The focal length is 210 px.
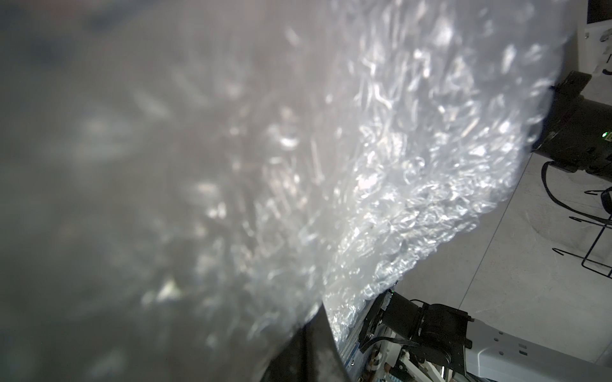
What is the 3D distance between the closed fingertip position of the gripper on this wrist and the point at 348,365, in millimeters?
349

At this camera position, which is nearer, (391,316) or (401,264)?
(401,264)

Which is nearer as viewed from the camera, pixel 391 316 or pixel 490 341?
pixel 490 341

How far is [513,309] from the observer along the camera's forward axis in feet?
1.836

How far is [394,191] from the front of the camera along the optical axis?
76 millimetres

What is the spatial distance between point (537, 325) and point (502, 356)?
0.379 meters

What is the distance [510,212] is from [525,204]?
3.4cm

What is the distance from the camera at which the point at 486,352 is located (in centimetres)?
32.1

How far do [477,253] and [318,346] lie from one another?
2.351 feet

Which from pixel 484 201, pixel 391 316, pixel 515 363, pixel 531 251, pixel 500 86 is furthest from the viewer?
pixel 531 251

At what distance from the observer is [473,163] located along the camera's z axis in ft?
0.248

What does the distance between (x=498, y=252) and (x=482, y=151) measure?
27.56 inches

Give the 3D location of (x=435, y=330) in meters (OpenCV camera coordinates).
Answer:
(0.221, 0.230, 0.361)

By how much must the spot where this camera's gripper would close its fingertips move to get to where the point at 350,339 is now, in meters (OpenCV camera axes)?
(0.067, 0.159, 0.215)

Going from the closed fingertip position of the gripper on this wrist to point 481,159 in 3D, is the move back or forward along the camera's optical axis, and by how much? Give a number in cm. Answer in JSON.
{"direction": "back", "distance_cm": 2.0}

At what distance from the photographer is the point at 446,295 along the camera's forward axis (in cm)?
64.3

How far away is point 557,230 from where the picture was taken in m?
0.510

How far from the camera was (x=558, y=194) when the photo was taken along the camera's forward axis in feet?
1.650

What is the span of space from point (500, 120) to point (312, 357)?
0.292 feet

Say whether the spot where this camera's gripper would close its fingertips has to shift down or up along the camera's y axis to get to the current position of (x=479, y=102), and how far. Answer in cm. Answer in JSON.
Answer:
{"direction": "up", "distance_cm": 7.3}

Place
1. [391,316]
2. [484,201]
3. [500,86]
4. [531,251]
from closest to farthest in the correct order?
[500,86] < [484,201] < [391,316] < [531,251]

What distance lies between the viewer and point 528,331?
0.545m

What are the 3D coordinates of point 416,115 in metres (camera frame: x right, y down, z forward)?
(0.032, -0.019, 0.061)

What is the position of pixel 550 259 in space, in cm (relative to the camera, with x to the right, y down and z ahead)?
(59.8, 16.9, 51.9)

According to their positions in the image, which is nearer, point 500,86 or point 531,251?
point 500,86

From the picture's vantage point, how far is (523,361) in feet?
0.996

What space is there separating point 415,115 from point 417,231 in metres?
0.054
